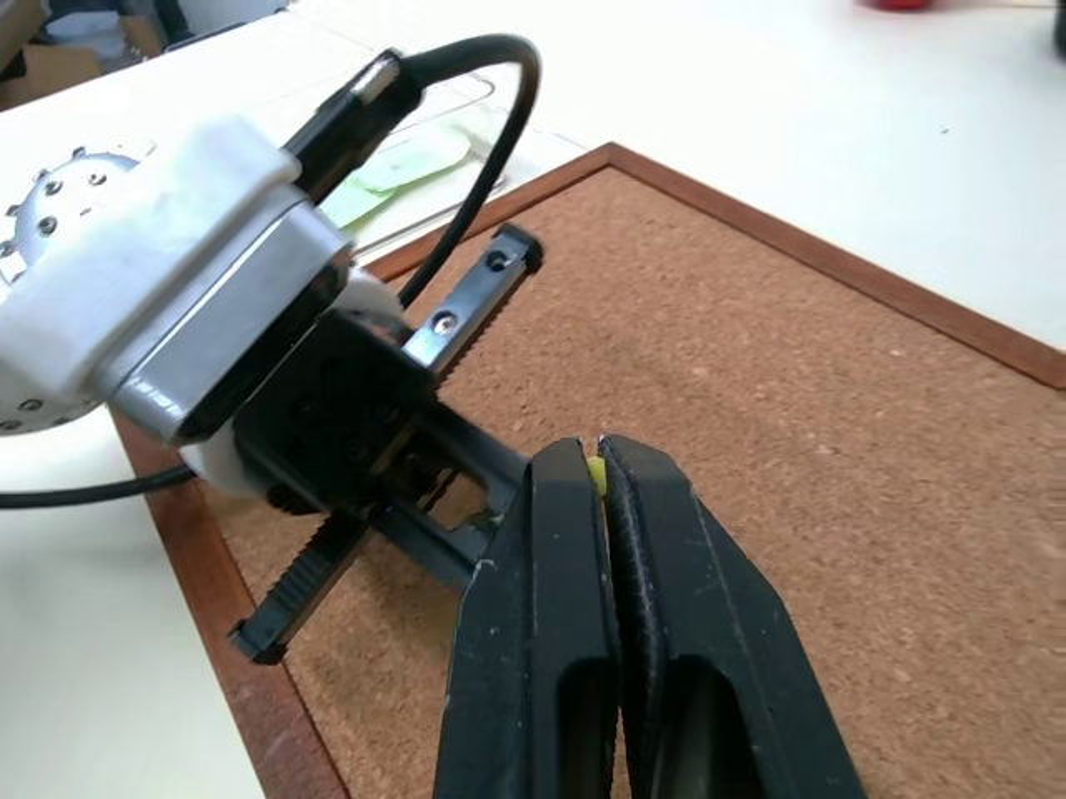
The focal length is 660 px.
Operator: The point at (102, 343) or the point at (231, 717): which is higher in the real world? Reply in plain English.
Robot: It's the point at (102, 343).
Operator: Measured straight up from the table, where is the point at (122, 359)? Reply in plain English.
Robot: It's 12.9cm up.
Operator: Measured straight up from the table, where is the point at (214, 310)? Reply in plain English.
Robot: Its height is 13.0cm.
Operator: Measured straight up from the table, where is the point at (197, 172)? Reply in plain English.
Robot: It's 14.6cm up.
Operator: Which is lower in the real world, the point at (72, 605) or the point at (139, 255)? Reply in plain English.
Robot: The point at (72, 605) is lower.
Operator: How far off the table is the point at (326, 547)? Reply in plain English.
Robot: It's 6.3cm up.
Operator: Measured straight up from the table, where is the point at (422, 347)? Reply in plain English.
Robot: Its height is 9.2cm.
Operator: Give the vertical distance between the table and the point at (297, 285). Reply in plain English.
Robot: Its height is 12.9cm.
